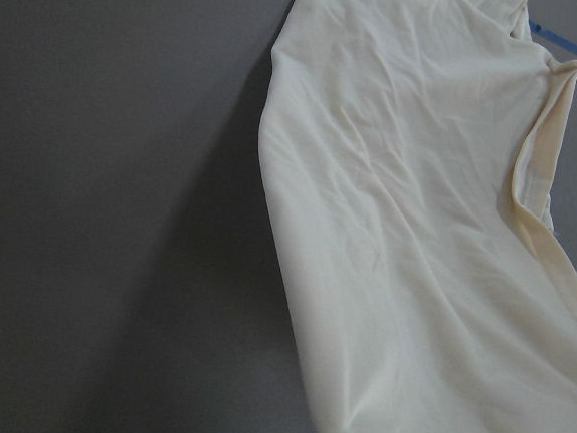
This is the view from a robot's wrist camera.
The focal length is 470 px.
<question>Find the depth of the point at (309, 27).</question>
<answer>33.3 cm</answer>
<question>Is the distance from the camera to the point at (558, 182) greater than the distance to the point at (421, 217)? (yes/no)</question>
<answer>yes</answer>
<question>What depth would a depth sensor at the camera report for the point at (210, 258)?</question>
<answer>30.7 cm</answer>
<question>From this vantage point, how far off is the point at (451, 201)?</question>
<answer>37.6 cm</answer>
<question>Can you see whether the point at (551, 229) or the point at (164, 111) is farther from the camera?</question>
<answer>the point at (551, 229)</answer>
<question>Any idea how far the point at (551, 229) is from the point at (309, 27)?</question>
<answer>28.7 cm</answer>
